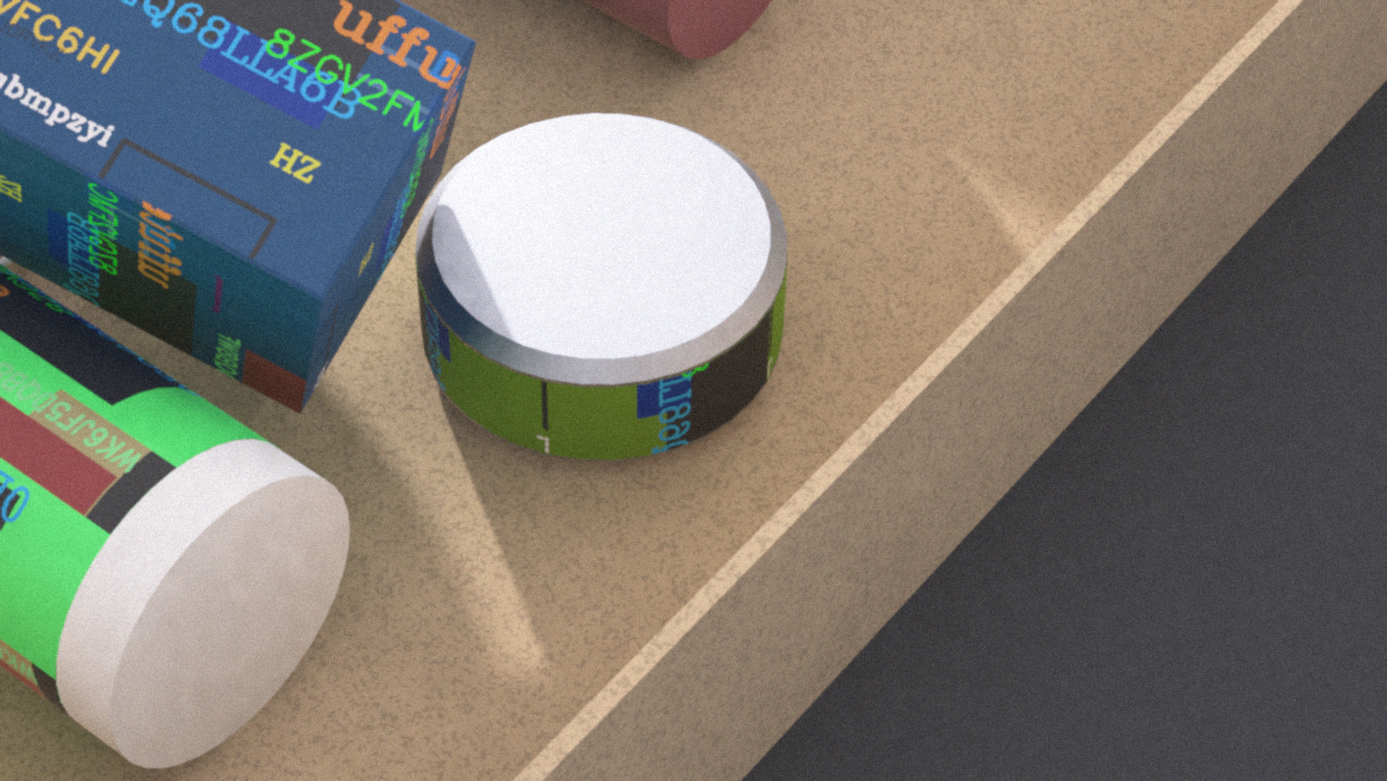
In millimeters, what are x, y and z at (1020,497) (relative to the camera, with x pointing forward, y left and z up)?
(662, -75, -24)

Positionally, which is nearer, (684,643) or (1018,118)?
(684,643)

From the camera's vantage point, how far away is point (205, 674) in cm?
59.0

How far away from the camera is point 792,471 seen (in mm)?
662

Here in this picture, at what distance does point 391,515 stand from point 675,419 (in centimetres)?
6.7

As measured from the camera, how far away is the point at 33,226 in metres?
0.617

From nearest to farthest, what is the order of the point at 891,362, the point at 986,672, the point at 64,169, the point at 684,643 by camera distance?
1. the point at 684,643
2. the point at 64,169
3. the point at 986,672
4. the point at 891,362

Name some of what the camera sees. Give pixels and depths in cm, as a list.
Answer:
- can [601, 286]: 65.0 cm

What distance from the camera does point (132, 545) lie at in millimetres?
562

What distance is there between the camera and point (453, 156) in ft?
2.381

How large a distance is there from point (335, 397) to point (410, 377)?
0.018 m

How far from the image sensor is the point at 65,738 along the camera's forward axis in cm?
61.1

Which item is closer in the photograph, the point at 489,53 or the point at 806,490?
the point at 806,490

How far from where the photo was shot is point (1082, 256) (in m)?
0.623

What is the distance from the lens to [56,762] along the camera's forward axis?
60.7 cm

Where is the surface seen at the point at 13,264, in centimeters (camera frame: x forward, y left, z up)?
(69.9, 16.3, 3.0)

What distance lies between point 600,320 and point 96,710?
0.144 metres

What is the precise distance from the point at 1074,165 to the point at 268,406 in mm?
210
